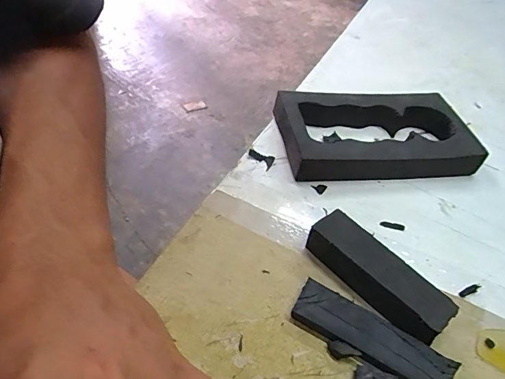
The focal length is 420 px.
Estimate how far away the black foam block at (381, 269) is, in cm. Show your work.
Edge pixels: (313, 224), (444, 329)
Physical size ≈ 9.2 cm
Apparent size = sqrt((444 - 313)^2 + (329 - 224)^2) = 168 px
Depth = focal length * physical size / apparent size = 420 * 9.2 / 168 = 23.0 cm
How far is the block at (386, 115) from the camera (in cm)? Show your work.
Edge pixels: (280, 136), (477, 137)
Physical size ≈ 15.1 cm
Apparent size = sqrt((477 - 280)^2 + (137 - 136)^2) = 197 px
Depth = focal length * physical size / apparent size = 420 * 15.1 / 197 = 32.2 cm
